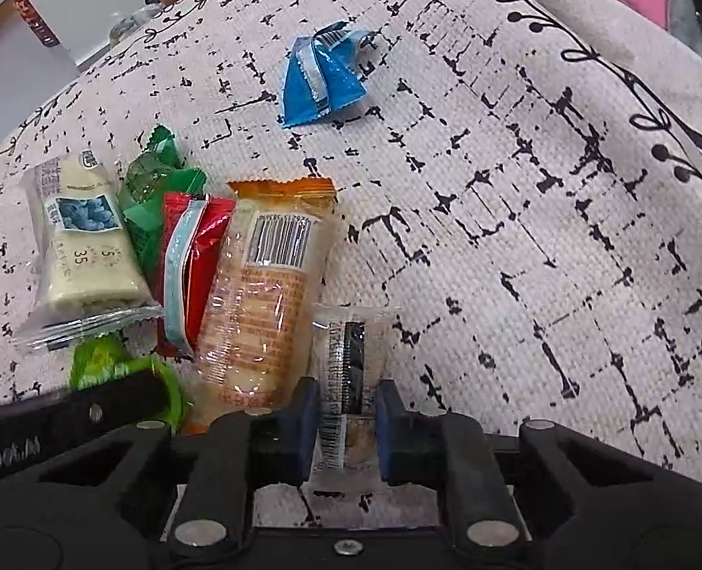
I want the one farther from the camera, the spot at (x=625, y=130) or the spot at (x=286, y=157). -> the spot at (x=286, y=157)
Is it the spot at (x=123, y=209) or the spot at (x=113, y=31) that's farther from the camera? -> the spot at (x=113, y=31)
Could you work out the distance between the spot at (x=690, y=290) and the spot at (x=123, y=209)? Roughly is fine. -> approximately 0.22 metres
At what distance from the camera does the spot at (x=515, y=415) appear? Roughly is fine. -> approximately 0.15 metres
how much further back is the spot at (x=532, y=71) compared to the spot at (x=690, y=290)
Roughly is fine. -> approximately 0.03 metres
